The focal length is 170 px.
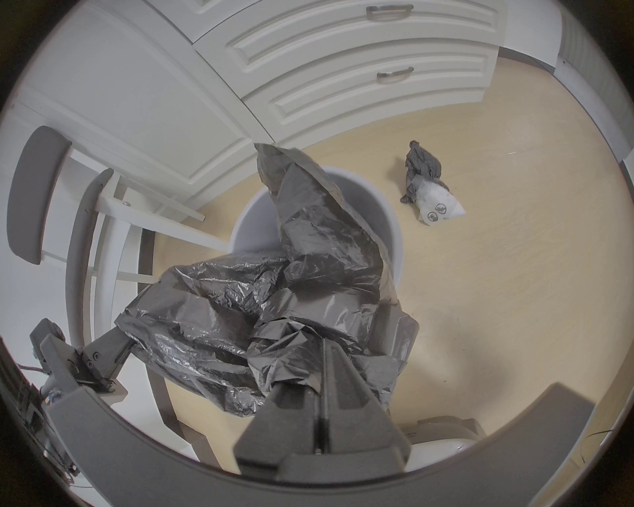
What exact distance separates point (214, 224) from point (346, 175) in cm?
62.3

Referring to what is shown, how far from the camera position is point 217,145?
42.1cm

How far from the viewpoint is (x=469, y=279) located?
30.9cm

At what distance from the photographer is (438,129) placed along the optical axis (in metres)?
0.392

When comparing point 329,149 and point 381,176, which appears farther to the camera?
point 329,149

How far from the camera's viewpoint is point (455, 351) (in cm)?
28.6

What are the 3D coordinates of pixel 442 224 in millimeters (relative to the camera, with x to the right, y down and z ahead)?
(301, -71, 354)

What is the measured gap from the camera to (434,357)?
0.987 feet

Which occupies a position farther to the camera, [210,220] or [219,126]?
[210,220]

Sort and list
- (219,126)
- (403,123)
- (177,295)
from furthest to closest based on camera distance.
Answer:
(403,123), (219,126), (177,295)

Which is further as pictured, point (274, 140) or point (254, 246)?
point (274, 140)

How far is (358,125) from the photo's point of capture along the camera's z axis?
48.0 centimetres

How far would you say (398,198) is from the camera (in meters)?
0.401

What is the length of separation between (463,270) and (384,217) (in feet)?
1.015

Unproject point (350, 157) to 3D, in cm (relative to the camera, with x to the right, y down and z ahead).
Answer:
(10.1, -29.4, 47.3)

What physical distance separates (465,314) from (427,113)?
62.1cm

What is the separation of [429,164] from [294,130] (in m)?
0.393

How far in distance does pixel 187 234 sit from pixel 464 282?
1.991 ft

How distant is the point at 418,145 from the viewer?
0.313 m

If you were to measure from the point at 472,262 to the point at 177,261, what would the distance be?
1093 mm

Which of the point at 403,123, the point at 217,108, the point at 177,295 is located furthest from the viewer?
the point at 403,123

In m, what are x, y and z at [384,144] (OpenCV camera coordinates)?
(0.204, -0.330, 0.443)

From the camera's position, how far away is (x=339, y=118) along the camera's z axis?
0.443 metres
